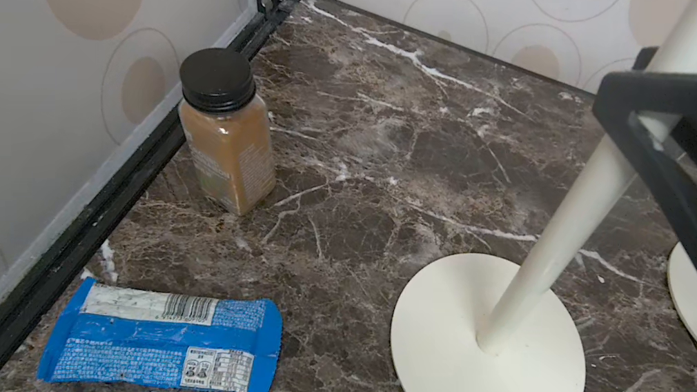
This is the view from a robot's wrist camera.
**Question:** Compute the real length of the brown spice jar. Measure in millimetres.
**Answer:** 107 millimetres

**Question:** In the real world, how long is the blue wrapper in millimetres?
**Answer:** 134 millimetres

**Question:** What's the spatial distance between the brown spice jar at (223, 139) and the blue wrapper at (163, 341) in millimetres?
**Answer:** 122 millimetres

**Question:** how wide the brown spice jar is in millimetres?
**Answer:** 54 millimetres

